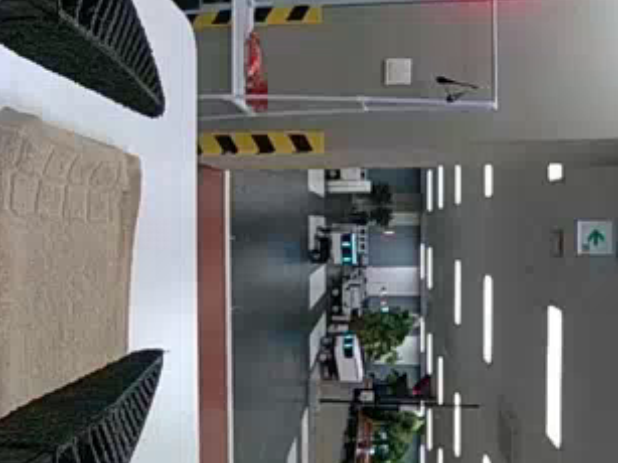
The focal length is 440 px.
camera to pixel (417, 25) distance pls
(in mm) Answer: 2061
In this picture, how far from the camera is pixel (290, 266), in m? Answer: 5.330
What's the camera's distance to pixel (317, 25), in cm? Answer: 214.2
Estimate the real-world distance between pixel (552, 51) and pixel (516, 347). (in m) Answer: 3.948
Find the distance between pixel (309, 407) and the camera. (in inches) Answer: 250.3
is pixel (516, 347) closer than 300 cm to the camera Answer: Nope.
